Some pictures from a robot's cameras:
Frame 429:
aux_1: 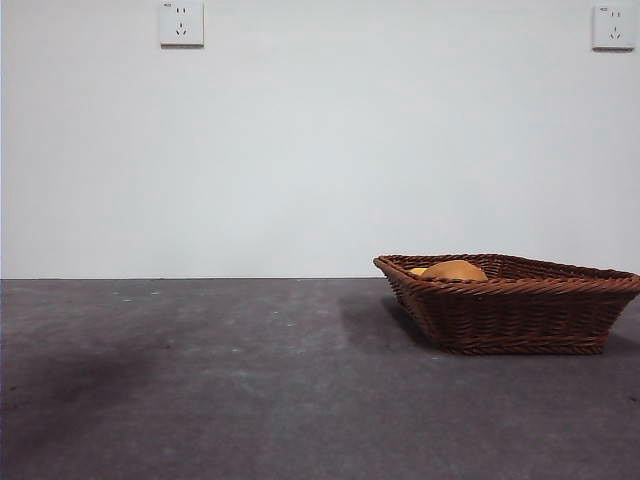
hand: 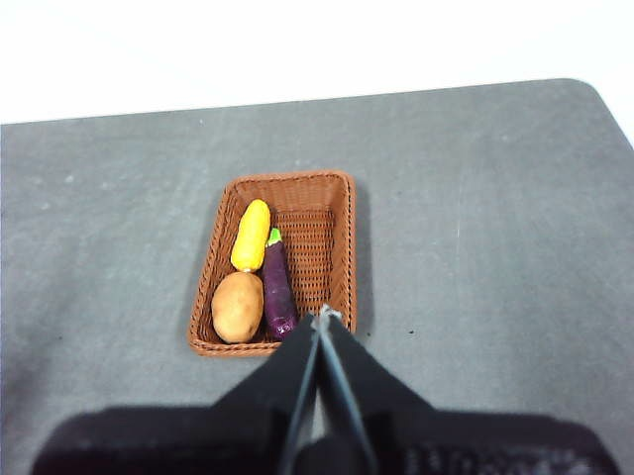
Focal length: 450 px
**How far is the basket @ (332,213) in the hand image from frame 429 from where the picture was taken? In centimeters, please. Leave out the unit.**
67.2

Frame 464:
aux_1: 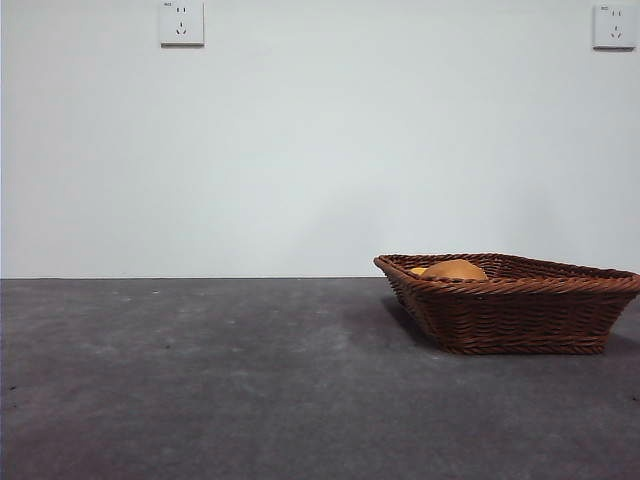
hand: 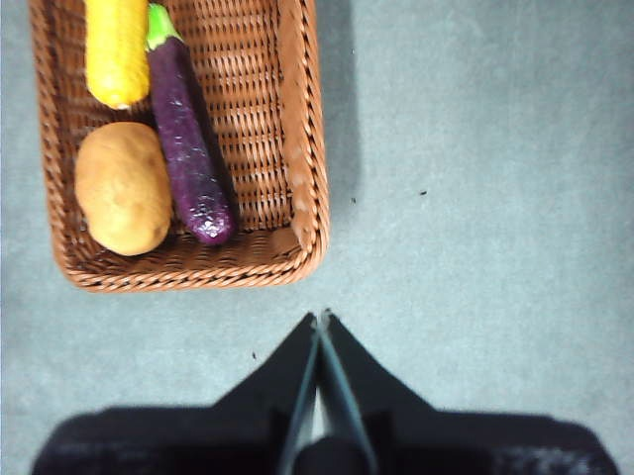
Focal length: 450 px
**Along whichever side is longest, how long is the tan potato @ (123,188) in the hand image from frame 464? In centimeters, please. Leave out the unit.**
8.7

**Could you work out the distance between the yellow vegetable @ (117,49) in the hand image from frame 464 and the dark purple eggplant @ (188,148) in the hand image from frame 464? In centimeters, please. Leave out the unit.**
8.1

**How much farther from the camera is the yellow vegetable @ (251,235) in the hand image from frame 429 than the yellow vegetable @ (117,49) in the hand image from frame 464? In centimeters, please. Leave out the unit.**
30.1

